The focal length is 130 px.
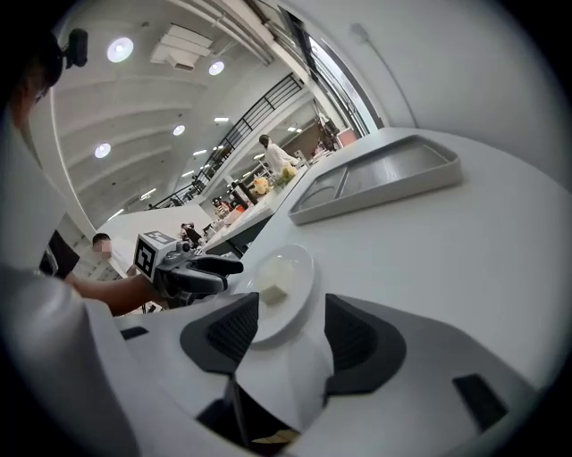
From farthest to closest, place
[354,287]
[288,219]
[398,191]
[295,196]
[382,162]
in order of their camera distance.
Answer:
1. [295,196]
2. [288,219]
3. [382,162]
4. [398,191]
5. [354,287]

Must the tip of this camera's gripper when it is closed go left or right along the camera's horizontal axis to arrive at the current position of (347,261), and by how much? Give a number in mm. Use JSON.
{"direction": "right", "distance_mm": 74}

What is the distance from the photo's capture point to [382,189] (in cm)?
16.2

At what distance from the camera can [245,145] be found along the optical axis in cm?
491.3

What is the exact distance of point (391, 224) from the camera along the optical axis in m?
0.140

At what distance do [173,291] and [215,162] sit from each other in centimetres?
689.3

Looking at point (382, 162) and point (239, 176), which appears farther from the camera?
point (239, 176)

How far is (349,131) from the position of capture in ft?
9.217

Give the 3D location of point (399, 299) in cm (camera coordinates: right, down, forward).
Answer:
(8.6, 5.5, 8.1)

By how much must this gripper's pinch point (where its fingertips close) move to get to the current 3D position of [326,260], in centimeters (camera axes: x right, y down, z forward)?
(5.6, -1.3, 6.2)

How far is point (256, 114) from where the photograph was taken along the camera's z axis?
4.122m

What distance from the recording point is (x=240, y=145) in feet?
16.015

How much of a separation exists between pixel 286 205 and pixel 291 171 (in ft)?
1.838

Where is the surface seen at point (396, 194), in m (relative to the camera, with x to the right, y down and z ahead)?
(0.148, -0.049, 0.154)

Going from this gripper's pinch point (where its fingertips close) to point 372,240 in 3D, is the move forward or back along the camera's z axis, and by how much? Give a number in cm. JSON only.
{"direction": "forward", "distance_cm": 3.7}

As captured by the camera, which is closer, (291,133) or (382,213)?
(382,213)

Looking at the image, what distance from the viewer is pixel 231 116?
4190 mm

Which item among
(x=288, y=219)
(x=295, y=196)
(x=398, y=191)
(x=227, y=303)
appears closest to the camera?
(x=227, y=303)

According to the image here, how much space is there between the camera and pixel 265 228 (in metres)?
0.445

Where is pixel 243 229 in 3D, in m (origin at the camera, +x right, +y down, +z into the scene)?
(-0.221, 0.002, 0.639)

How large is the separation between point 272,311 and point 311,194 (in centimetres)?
28.9

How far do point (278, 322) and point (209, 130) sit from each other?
672.8 centimetres

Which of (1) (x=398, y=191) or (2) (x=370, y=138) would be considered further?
(2) (x=370, y=138)

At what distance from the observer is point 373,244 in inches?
5.46

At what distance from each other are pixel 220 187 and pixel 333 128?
5.321 metres

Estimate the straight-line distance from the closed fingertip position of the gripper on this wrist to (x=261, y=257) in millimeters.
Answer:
197
